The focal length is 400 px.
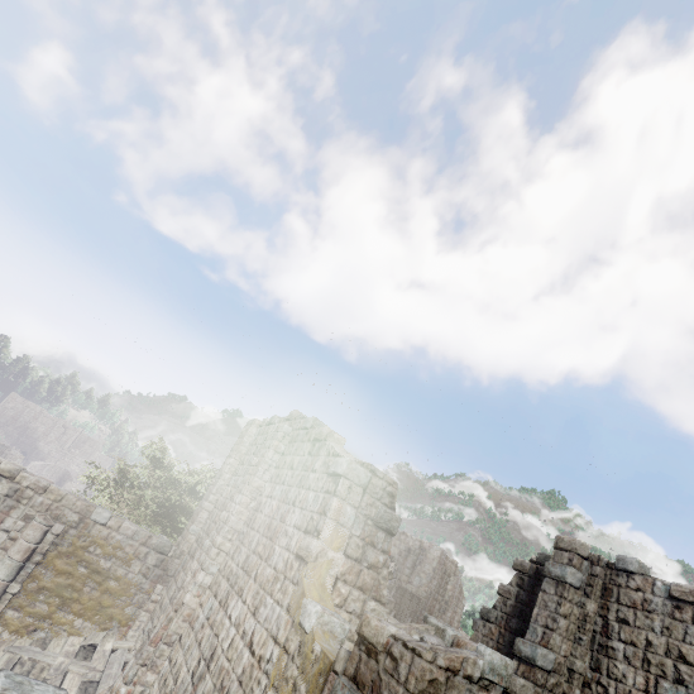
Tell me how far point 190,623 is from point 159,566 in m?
5.51

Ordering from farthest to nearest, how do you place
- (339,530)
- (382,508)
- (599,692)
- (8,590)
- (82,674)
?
1. (8,590)
2. (82,674)
3. (599,692)
4. (382,508)
5. (339,530)

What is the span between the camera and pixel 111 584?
568 inches

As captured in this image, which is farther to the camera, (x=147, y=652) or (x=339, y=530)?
(x=147, y=652)

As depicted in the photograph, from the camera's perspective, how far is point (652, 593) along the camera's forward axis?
10.8 m

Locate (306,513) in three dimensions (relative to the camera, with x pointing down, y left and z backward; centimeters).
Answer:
(405, 96, -926)

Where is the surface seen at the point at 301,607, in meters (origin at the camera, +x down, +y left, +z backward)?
(4.79, 0.83, -7.00)

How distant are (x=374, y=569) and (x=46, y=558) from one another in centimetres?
1243

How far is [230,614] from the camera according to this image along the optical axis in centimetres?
915

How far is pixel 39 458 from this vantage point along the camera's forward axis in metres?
75.8

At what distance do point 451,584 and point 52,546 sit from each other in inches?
1043

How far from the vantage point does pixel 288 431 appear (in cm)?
1360

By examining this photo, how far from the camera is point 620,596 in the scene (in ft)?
37.3

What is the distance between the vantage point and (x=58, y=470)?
2115 inches

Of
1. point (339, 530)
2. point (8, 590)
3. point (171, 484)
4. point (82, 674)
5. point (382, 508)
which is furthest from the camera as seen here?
point (171, 484)

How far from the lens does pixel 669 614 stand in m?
10.3

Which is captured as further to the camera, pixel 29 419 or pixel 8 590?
pixel 29 419

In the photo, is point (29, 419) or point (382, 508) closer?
point (382, 508)

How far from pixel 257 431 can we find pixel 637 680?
1485 cm

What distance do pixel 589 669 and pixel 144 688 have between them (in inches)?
480

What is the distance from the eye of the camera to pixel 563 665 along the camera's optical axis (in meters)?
11.0

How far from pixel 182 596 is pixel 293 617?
6263 millimetres

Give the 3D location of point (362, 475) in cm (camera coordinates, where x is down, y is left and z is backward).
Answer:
(312, -34, -921)
